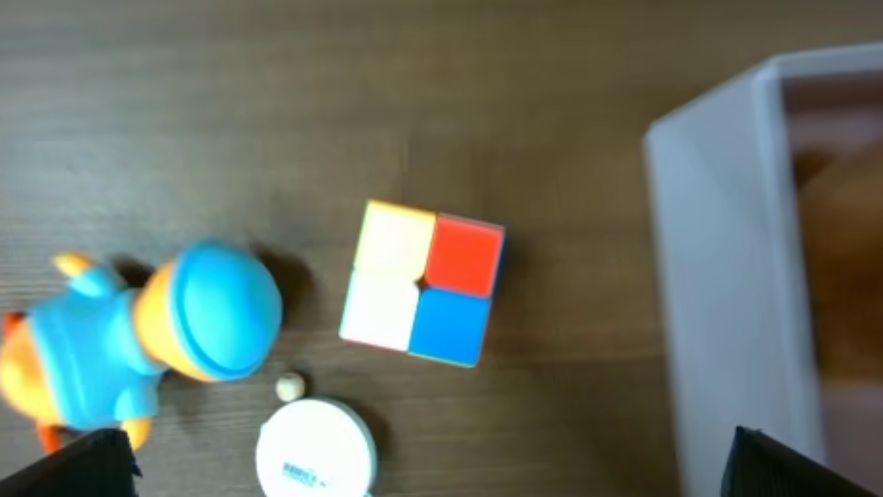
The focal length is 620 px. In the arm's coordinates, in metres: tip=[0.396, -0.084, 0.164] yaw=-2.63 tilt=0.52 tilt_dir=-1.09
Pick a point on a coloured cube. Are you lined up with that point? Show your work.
Coloured cube: pixel (427, 284)
Going straight down, the gripper lands at: (422, 360)
Offset right in the image ≈ 0.001 m
Offset up in the image ≈ 0.027 m
Image right, in the arm's axes = (cos(yaw), sin(yaw)) = (cos(-2.63), sin(-2.63)) = (-0.872, -0.490)
Image up, in the arm's axes = (-sin(yaw), cos(yaw)) = (0.490, -0.872)
Move = offset right · image right + offset up · image up = 0.001 · (-0.872, -0.490) + 0.027 · (0.490, -0.872) = (0.012, -0.024) m
Goal = tip + move = (0.396, -0.084) + (0.012, -0.024) = (0.408, -0.108) m
Distance to move = √(0.012² + (-0.024)²) = 0.027 m
Lined up (within 0.02 m)? 0.027 ≥ 0.02, so no
